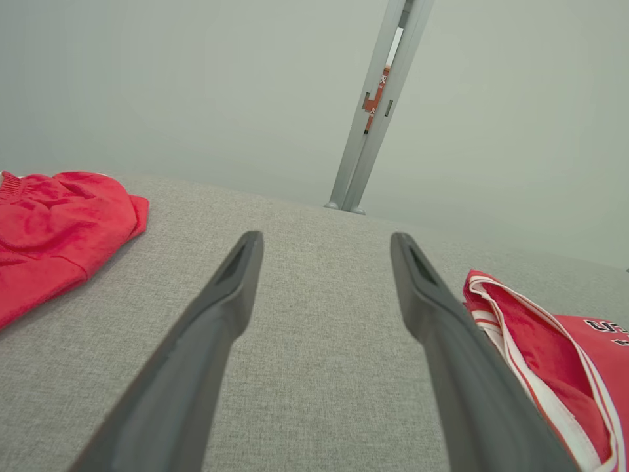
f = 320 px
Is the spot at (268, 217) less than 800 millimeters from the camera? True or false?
true
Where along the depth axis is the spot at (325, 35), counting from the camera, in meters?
around 0.592 meters
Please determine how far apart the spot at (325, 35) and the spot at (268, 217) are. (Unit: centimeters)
around 42.1 centimeters
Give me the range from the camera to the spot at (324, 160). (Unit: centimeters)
around 72.8 centimeters
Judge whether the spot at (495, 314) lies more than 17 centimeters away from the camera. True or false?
true
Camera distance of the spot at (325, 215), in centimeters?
around 43.8 centimeters
